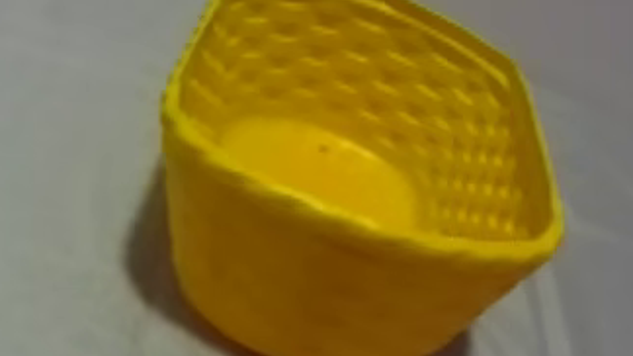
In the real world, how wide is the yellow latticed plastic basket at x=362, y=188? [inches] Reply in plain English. The yellow latticed plastic basket at x=362, y=188 measures 6.4 in across.
